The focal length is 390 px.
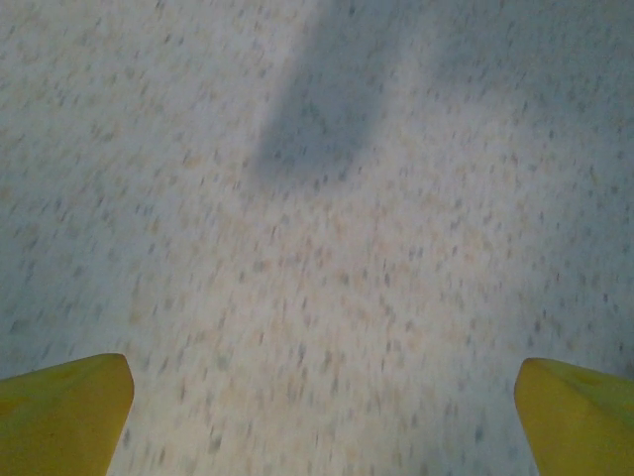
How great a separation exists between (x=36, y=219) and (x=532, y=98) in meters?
0.242

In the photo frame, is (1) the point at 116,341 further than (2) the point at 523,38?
No

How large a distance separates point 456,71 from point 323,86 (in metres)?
0.074

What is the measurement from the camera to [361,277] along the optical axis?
15.5 centimetres

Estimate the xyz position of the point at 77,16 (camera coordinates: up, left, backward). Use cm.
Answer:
(11.3, 12.2, -19.5)

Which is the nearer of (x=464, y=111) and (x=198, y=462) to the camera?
(x=198, y=462)

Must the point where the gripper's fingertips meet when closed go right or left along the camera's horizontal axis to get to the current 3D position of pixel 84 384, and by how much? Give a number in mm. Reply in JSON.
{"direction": "left", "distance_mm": 48}

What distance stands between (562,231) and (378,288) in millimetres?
92

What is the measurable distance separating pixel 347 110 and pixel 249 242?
83mm

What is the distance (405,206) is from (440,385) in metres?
0.074

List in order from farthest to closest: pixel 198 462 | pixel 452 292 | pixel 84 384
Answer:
pixel 452 292 > pixel 198 462 > pixel 84 384

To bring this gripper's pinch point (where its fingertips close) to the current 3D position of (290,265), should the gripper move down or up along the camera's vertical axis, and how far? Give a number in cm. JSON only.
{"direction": "up", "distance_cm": 2.3}

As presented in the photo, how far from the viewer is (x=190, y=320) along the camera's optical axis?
142mm

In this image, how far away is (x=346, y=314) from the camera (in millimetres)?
149

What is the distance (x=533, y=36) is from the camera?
224 mm

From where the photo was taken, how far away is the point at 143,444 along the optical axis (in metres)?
0.125

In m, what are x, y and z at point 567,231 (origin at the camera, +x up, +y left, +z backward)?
(0.003, -0.114, -0.174)

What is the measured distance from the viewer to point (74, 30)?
19.1 centimetres

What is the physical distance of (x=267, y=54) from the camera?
19.8 centimetres

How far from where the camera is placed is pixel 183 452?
125 mm

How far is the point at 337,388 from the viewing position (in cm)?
13.8

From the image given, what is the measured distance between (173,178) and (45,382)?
104 mm

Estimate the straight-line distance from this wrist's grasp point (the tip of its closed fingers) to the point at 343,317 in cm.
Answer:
5.6

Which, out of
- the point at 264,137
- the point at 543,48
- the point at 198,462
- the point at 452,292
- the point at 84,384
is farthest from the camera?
the point at 543,48

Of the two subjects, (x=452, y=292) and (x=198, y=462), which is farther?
(x=452, y=292)

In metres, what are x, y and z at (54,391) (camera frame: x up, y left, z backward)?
(-0.029, 0.049, -0.072)

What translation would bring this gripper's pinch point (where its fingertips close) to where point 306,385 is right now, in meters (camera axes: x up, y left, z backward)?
(-0.018, 0.005, -0.044)
